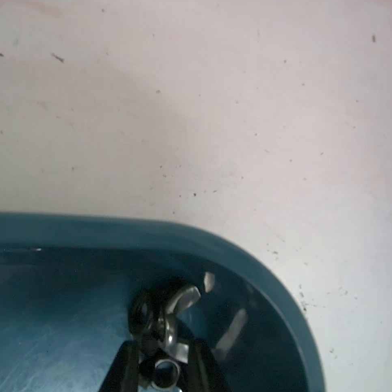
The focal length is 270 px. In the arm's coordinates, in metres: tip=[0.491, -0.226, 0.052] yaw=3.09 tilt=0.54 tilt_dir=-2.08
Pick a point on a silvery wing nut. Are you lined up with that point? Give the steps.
Silvery wing nut: at (165, 374)
Going straight down, the gripper lands at: (153, 334)
Gap right in the image ≈ 0.006 m
Gap up in the image ≈ -0.020 m
Image right, in the arm's axes = (cos(yaw), sin(yaw)) = (cos(3.09), sin(3.09)) = (-0.999, 0.052)
Image up, in the arm's axes = (-sin(yaw), cos(yaw)) = (-0.052, -0.999)
Move = gap right × image right + gap up × image up = 0.006 × (-0.999, 0.052) + (-0.020) × (-0.052, -0.999) = (-0.005, 0.020) m
Target = tip + move = (0.491, -0.226) + (-0.005, 0.020) = (0.486, -0.206) m
Distance to move = √((-0.005)² + 0.020²) = 0.021 m
Lined up (within 0.02 m)? 0.021 ≥ 0.02, so no
